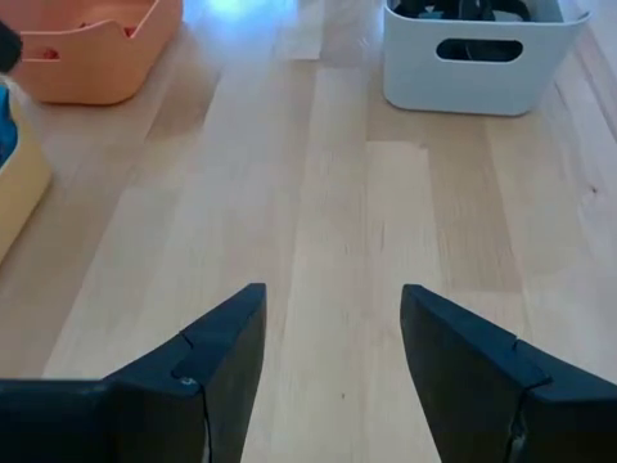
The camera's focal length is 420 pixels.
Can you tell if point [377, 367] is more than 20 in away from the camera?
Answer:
no
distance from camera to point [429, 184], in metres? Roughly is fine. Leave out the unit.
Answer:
0.31
